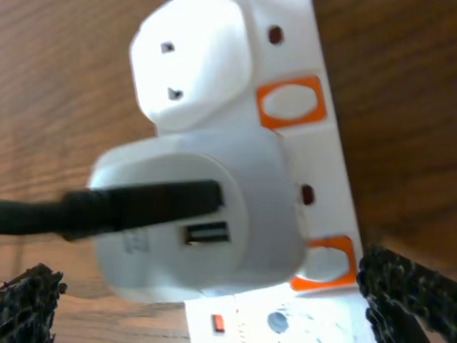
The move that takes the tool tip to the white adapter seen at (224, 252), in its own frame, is 0.008 meters to the right, 0.019 meters up and 0.009 meters back.
